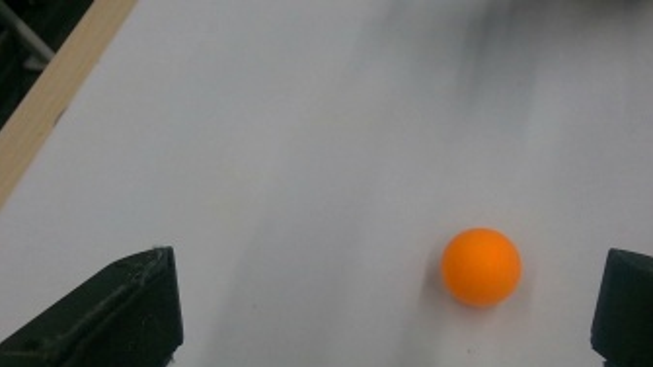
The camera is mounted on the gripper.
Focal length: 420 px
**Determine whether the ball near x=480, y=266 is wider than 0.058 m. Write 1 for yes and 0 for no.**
0

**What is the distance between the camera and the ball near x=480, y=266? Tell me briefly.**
Approximately 0.206 m.

